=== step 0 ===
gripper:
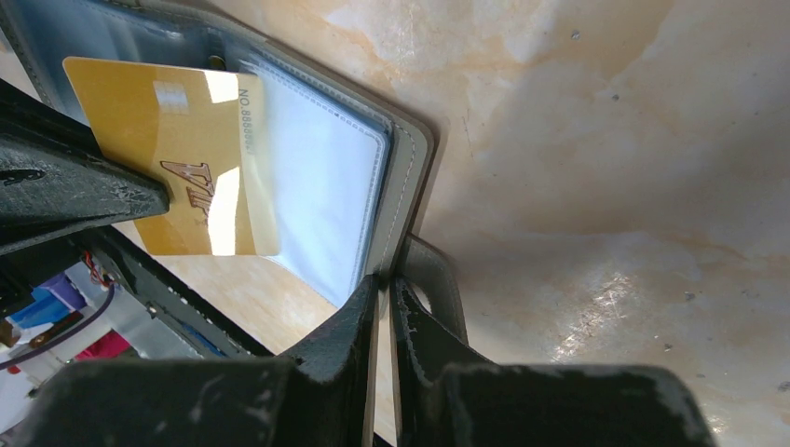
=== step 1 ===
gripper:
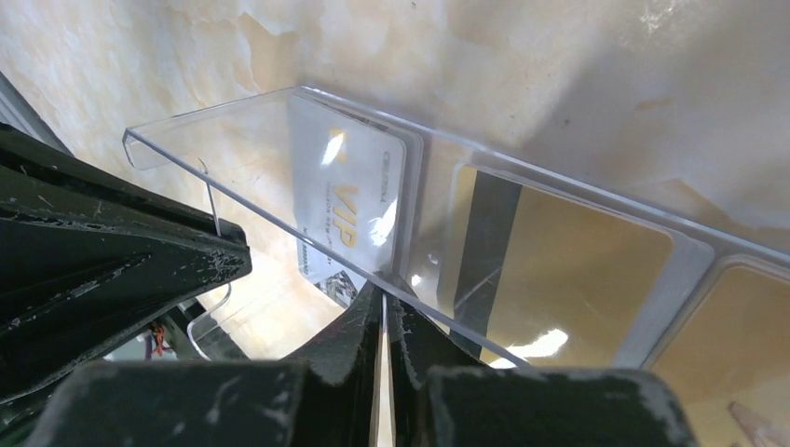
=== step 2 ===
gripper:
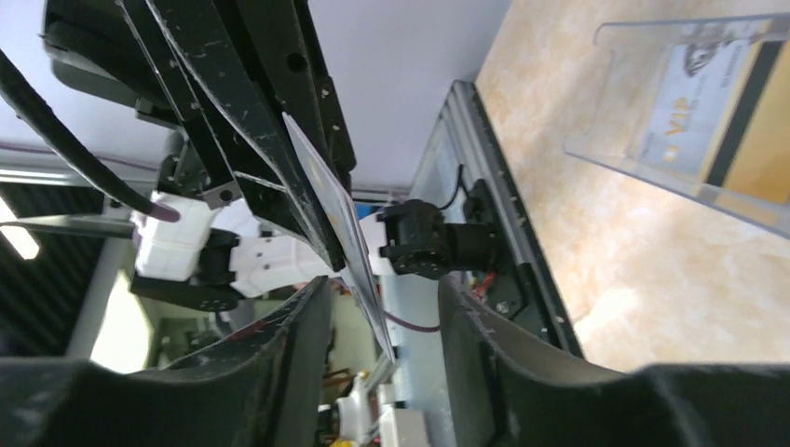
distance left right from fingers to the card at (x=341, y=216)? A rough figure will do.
Just about 15 mm to the left.

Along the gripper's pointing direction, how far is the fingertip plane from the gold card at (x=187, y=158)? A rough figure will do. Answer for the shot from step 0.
About 25 mm along the axis.

